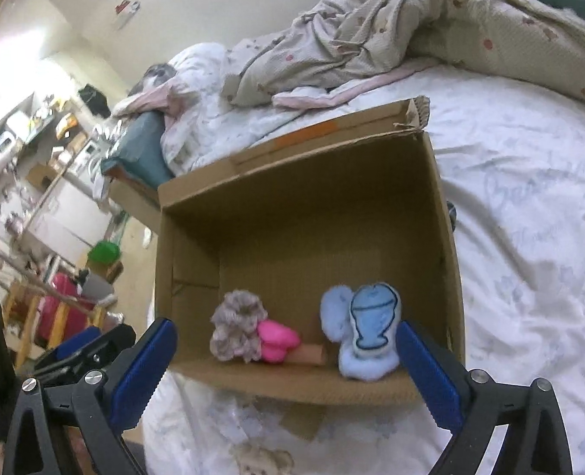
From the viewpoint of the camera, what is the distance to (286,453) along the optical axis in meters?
0.21

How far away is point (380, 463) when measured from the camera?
16.6 cm

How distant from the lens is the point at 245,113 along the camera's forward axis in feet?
2.54

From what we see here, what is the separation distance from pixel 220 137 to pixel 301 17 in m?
0.47

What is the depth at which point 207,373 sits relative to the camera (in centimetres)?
22.7

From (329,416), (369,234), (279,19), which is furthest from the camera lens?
(279,19)

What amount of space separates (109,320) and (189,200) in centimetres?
158.6

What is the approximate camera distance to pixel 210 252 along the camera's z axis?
34.5 cm

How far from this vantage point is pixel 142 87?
77.1 cm

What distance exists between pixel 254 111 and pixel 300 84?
0.18 meters

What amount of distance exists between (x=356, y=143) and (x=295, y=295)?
6.98 inches

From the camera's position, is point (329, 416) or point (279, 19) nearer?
point (329, 416)

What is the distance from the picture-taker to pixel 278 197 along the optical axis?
0.896 ft

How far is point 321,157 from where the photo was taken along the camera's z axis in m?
0.20

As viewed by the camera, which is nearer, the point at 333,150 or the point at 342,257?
the point at 333,150

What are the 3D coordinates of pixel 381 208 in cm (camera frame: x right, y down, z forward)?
(9.4, -3.1, 27.0)

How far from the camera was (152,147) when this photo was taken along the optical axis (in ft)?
1.99

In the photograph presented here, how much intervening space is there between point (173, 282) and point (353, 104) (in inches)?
20.42

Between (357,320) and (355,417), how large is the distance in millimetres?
104

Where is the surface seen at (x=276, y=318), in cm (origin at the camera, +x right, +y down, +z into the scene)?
(-1.9, 9.3, 29.6)

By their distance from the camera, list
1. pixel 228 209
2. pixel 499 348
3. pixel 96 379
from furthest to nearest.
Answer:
1. pixel 228 209
2. pixel 499 348
3. pixel 96 379

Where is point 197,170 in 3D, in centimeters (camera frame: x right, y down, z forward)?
(-13.5, -9.6, 35.3)

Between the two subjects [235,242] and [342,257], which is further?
[235,242]
